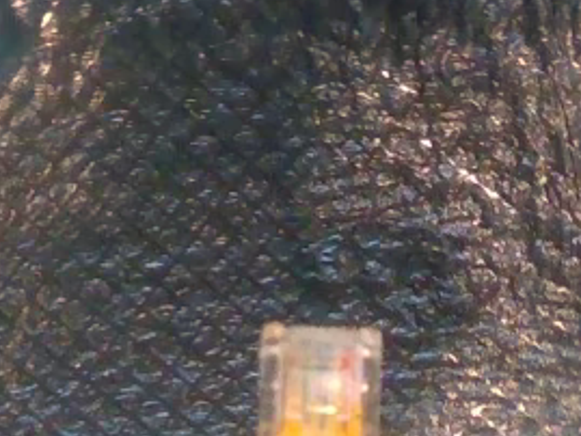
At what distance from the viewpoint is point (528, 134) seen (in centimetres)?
38.4

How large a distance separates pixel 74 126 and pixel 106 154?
0.012 metres

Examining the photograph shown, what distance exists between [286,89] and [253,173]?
26mm

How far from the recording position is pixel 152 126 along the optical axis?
0.386 metres

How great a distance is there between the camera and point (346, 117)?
1.263ft

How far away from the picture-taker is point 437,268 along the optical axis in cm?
38.4

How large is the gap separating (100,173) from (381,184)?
0.082 metres

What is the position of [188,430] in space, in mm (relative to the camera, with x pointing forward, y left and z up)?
(384, 30, -63)

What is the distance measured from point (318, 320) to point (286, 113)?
2.41 inches

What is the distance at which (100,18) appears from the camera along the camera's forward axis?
1.271ft

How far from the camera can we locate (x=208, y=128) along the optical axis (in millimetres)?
386

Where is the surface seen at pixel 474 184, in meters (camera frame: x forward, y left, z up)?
(0.384, -0.054, 0.010)

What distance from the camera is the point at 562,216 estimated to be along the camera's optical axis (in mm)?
384

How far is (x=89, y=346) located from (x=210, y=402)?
39mm

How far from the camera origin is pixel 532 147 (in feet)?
1.259

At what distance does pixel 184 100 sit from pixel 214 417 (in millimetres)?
93

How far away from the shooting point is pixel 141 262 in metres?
0.386

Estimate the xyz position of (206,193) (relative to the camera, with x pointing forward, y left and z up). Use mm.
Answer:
(385, 25, 7)
